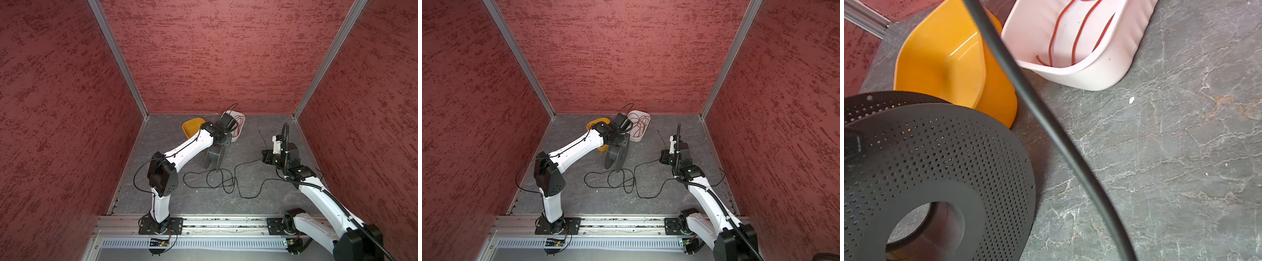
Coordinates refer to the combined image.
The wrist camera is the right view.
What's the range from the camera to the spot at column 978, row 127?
~282 millimeters.
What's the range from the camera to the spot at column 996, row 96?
~392 millimeters.
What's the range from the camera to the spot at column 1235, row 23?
~267 millimeters.
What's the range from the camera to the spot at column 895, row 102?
~254 millimeters.
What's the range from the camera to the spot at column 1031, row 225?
~343 millimeters.
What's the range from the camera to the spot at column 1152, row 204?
~266 millimeters.
